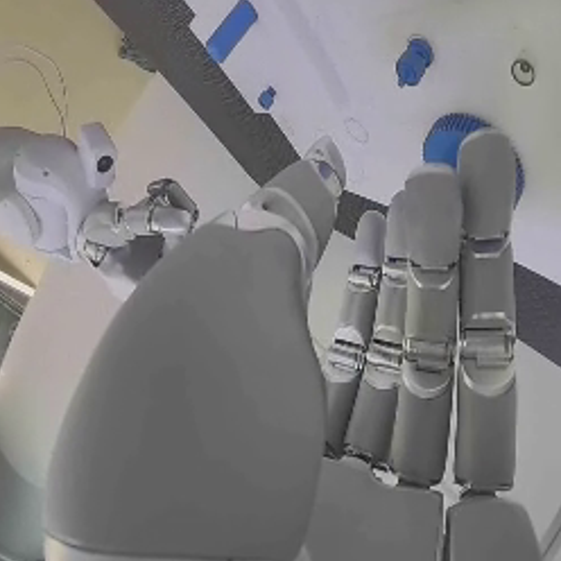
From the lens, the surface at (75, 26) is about 157.2 centimetres away.
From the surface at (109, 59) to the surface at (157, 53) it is 188.6 centimetres.
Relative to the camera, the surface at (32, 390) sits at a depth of 109.8 centimetres.
